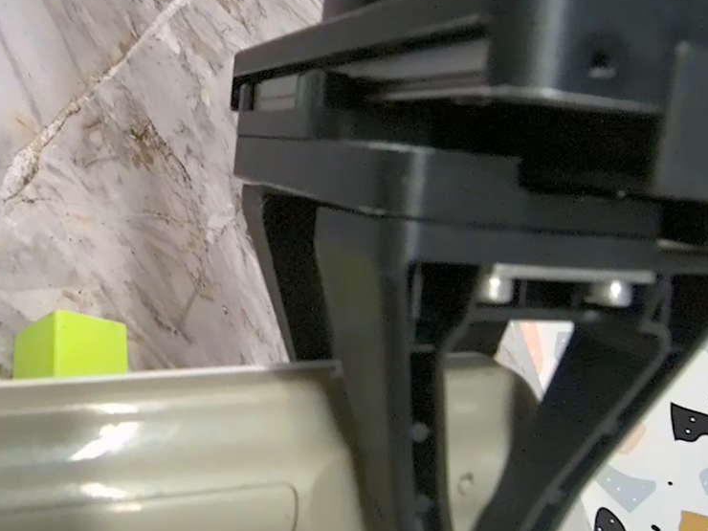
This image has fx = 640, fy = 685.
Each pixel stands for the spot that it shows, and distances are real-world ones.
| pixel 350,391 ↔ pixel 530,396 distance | 4.4 centimetres |
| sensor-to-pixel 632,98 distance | 7.5 centimetres |
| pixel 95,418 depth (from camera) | 10.0 centimetres |
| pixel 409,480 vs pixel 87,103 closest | pixel 409,480 |
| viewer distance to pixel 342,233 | 9.7 centimetres |
